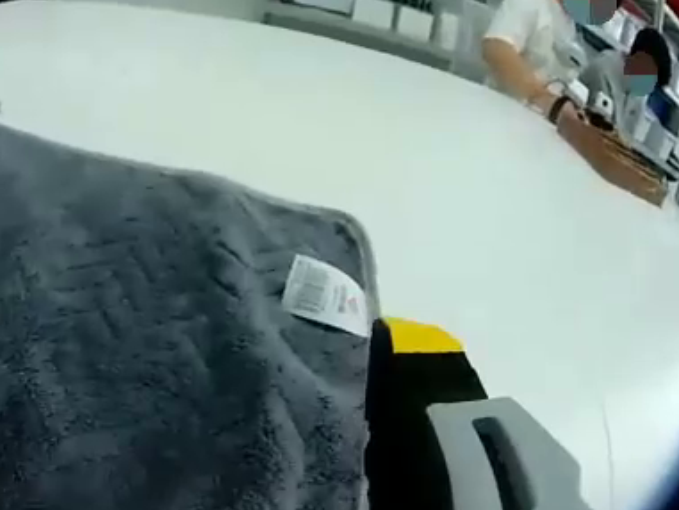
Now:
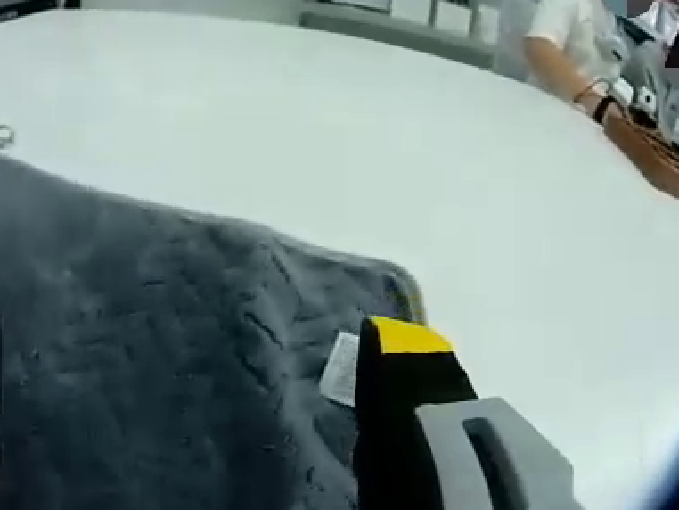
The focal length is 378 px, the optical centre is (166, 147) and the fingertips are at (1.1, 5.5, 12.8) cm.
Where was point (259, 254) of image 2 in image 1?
[226, 198]
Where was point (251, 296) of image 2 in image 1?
[219, 228]
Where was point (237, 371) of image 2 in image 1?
[211, 289]
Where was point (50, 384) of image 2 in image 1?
[46, 300]
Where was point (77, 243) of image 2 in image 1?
[65, 190]
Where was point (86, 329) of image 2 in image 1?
[76, 256]
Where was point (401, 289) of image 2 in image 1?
[350, 233]
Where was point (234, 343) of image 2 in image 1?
[206, 266]
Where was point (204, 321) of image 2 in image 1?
[179, 251]
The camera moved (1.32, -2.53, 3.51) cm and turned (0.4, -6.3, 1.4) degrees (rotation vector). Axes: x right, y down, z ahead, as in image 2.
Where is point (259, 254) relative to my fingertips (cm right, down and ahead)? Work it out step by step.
In image 1: (226, 198)
Lens distortion: small
With the camera's turn undone = (226, 198) rotated by (-0.4, 6.3, -1.4) degrees = (271, 200)
Disparity in y = 200 - 254 = -54 px
Pixels from centre = 200 - 147 = 53 px
Depth = (focal length * move down - pixels from centre * move ahead) / disparity = (378 * (-2.53) - 53 * 3.51) / (-54) = (-956.34 - 186.03) / (-54) = -1142.37 / (-54) = 21.2 cm
Right of the camera ~ 5.5 cm
Down from the camera ~ 6.3 cm
Offset = (right, down, depth) - fingertips = (5.5, 6.3, 21.2) - (1.1, 5.5, 12.8) = (4.4, 0.8, 8.4) cm
Would the fingertips close on that exact spot? no
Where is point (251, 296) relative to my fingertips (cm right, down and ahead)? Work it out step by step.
In image 1: (219, 228)
Lens distortion: too large to triangulate
Depth by eye ~ 17.9 cm
Right of the camera ~ 4.3 cm
Down from the camera ~ 7.6 cm
Offset = (right, down, depth) - fingertips = (4.3, 7.6, 17.9) - (1.1, 5.5, 12.8) = (3.2, 2.1, 5.1) cm
Would the fingertips close on that exact spot? no
